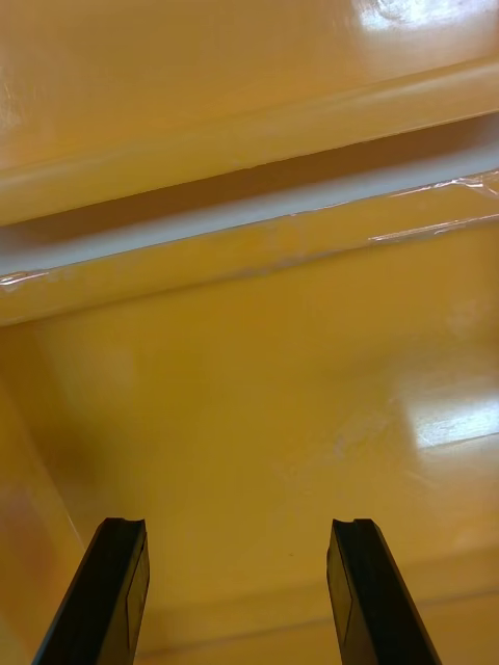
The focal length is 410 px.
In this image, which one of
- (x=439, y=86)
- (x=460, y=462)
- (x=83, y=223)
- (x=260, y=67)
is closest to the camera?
(x=439, y=86)

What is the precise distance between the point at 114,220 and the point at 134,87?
0.057m

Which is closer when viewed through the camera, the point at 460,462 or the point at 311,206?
the point at 311,206

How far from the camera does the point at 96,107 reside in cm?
17.3

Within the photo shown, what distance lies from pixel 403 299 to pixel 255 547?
179 mm

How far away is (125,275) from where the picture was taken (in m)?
0.135

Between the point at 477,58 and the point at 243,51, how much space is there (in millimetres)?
99

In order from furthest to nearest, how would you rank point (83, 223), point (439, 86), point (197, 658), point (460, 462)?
point (197, 658) → point (460, 462) → point (83, 223) → point (439, 86)

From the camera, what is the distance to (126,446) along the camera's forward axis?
0.233 meters

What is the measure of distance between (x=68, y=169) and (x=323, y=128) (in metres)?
0.078

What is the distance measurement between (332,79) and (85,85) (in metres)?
0.104

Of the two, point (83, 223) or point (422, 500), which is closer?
point (83, 223)

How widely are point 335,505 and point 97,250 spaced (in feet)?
0.663

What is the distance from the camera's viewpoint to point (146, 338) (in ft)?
0.692

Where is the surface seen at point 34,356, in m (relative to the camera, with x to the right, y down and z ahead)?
(-0.107, 0.013, 0.212)

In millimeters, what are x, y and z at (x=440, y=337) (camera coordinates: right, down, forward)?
(106, 3, 217)

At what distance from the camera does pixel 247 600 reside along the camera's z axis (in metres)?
0.278

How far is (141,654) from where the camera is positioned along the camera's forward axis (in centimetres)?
29.2

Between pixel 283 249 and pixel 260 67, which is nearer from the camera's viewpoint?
pixel 283 249

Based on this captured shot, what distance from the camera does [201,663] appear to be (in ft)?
0.925

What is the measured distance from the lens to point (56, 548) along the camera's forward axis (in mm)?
236

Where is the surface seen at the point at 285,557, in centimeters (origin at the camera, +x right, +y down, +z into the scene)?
(2.9, 14.7, 26.6)

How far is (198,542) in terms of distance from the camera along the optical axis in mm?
259
